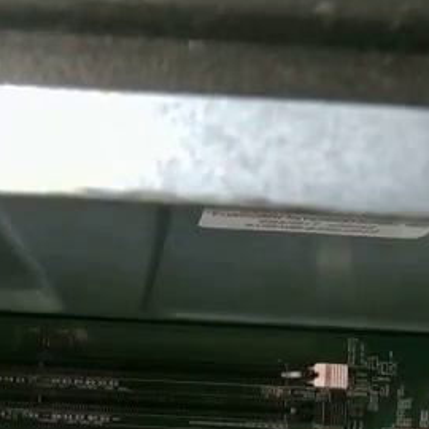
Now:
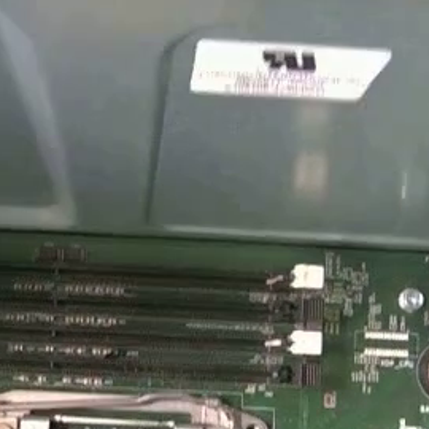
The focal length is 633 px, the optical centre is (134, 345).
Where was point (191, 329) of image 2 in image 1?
[195, 428]
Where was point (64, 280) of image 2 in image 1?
[49, 373]
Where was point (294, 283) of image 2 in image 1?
[314, 381]
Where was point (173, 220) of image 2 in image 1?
[175, 308]
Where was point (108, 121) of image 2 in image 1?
[94, 246]
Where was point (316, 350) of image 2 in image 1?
out of view
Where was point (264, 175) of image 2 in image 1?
[285, 285]
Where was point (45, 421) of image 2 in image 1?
out of view
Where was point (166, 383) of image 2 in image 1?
out of view
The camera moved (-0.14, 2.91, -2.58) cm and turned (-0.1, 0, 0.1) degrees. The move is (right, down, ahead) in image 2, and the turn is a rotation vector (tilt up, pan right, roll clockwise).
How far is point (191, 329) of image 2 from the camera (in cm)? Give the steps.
Match in image 1: (195, 428)
Lens distortion: small
Corrected for the turn = (195, 428) rotated by (0.1, 0, -0.1) degrees = (195, 427)
Shift in y = 427 - 329 = 98 px
Pixels from centre = 427 - 345 = 82 px
Depth = (focal length * move down - pixels from centre * move ahead) / shift = (633 * 2.91 - 82 * (-2.58)) / 98 = (1842.03 - (-211.56)) / 98 = 2053.59 / 98 = 21.0 cm
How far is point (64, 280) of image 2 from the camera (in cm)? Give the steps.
Match in image 1: (49, 373)
Lens distortion: small
Corrected for the turn = (49, 373) rotated by (0.1, 0, -0.1) degrees = (49, 372)
Shift in y = 372 - 280 = 92 px
Pixels from centre = 372 - 345 = 27 px
Depth = (focal length * move down - pixels from centre * move ahead) / shift = (633 * 2.91 - 27 * (-2.58)) / 92 = (1842.03 - (-69.66)) / 92 = 1911.69 / 92 = 20.8 cm
